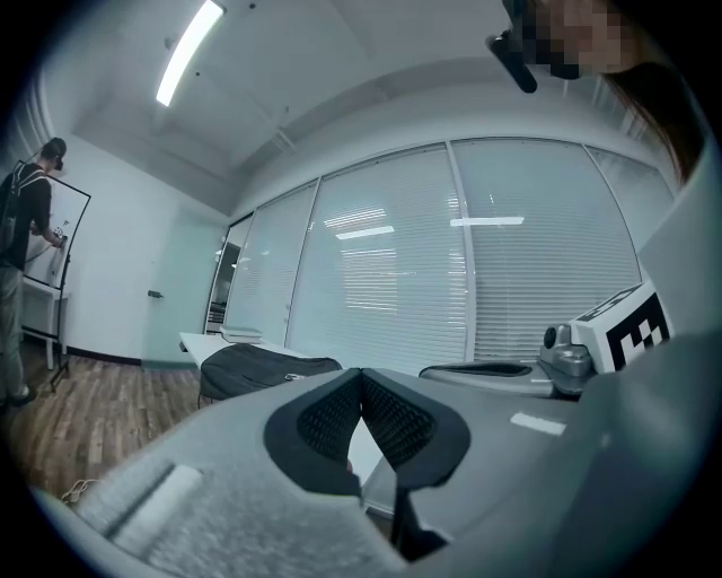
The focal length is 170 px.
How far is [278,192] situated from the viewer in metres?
1.721

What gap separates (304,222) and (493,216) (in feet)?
4.401

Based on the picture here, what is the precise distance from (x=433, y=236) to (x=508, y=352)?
2.168 ft

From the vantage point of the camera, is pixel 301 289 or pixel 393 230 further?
pixel 301 289

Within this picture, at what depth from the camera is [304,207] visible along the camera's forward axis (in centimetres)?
141.8

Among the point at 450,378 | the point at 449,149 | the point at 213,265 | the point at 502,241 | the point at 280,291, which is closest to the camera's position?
the point at 450,378

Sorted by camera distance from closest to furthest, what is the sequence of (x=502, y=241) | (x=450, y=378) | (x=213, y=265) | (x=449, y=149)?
(x=450, y=378) → (x=502, y=241) → (x=449, y=149) → (x=213, y=265)

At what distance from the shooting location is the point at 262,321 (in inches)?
50.38

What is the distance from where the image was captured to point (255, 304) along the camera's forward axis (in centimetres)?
138.6

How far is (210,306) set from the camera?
6.863 feet

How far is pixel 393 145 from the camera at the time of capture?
44.44 inches

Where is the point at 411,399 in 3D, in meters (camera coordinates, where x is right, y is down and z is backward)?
(0.023, 0.052, -0.069)

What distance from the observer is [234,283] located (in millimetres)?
1699

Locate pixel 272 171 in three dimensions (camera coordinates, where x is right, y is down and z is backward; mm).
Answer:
(-1314, -1695, -2052)

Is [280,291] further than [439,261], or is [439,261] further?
[280,291]

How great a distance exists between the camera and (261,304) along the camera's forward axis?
4.405 ft

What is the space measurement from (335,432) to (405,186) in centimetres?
120.9

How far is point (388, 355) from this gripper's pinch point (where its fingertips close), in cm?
76.2

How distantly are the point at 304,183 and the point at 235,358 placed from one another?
1659 millimetres

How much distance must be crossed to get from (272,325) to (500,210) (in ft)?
5.428

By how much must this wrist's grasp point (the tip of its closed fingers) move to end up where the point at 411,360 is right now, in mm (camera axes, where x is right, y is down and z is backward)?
(225, 299, -640)

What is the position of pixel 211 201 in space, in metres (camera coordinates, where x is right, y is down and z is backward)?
(-2.439, -1.376, -2.053)

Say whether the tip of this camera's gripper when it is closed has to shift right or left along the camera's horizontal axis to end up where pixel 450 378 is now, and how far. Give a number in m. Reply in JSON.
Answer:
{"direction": "right", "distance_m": 0.059}

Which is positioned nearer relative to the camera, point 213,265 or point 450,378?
point 450,378

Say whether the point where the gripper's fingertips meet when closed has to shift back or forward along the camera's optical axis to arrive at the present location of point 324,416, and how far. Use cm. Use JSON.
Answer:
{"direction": "back", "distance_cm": 3.7}

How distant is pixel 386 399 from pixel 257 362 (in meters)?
0.583

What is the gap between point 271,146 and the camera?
1.990 metres
